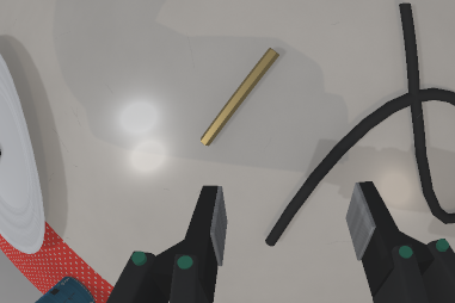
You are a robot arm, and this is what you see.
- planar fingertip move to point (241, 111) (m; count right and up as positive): -0.02, +0.01
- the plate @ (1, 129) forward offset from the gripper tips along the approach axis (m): 0.09
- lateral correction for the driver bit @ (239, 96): left
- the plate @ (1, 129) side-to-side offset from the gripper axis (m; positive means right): -0.30
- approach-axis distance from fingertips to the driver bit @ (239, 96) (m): 0.05
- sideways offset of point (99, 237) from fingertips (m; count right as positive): -0.15
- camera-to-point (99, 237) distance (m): 0.20
